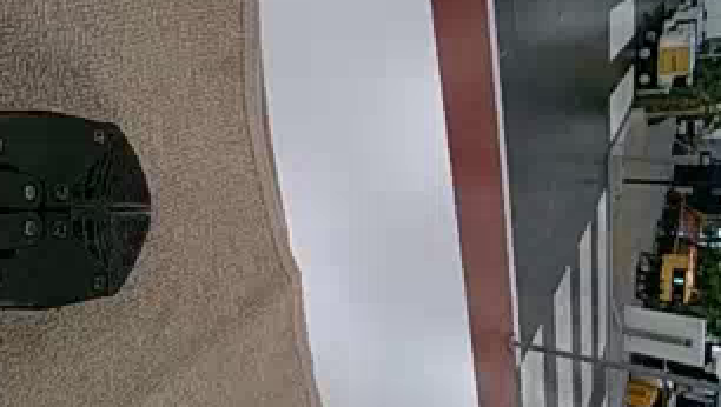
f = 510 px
By my estimate, the spot at pixel (491, 144) is 2.91 m from the camera.
Between the spot at pixel (493, 130) and the spot at pixel (627, 111), the object deeper in the scene is the spot at pixel (627, 111).
Looking through the camera, the spot at pixel (528, 361) is about 3.87 m away.
Looking through the camera, the spot at pixel (540, 142) is about 3.79 m away.
From where the picture was taken, the spot at pixel (616, 321) is about 7.03 m away.
A string stretched from the spot at pixel (540, 142) to the spot at pixel (439, 358) would measure 3.58 m.
From the viewpoint of this photo, the spot at pixel (439, 358) is 0.48 m away.
